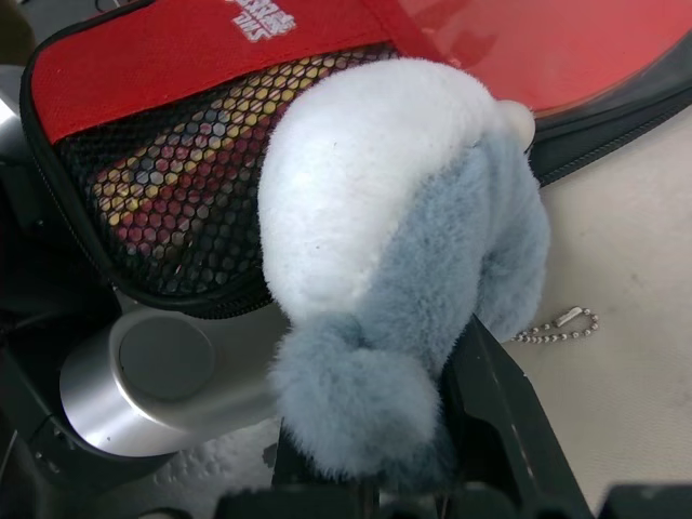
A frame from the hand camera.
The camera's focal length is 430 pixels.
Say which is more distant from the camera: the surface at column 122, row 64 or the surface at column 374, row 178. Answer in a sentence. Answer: My answer is the surface at column 122, row 64.
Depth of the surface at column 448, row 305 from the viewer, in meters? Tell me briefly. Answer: Roughly 0.065 meters from the viewpoint.
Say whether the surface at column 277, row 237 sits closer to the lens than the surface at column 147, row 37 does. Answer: Yes
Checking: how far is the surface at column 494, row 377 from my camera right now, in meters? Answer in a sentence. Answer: It's 0.065 meters away.
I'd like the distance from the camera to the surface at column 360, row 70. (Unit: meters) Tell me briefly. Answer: About 0.078 meters from the camera.
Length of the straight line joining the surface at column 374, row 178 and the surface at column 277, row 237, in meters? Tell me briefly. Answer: Looks like 0.019 meters.
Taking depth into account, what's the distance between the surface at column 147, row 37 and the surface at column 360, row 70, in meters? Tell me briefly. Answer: ~0.111 meters
